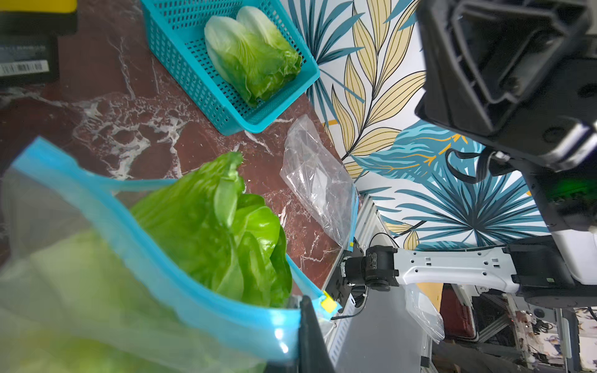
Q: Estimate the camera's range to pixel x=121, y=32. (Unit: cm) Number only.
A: 34.9
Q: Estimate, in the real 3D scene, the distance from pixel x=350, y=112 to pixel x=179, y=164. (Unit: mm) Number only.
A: 536
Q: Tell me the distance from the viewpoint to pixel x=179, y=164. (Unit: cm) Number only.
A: 35.6
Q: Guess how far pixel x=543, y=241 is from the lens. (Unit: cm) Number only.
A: 34.8
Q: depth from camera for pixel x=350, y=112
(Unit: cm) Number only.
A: 68.7
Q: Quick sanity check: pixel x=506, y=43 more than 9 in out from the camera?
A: no
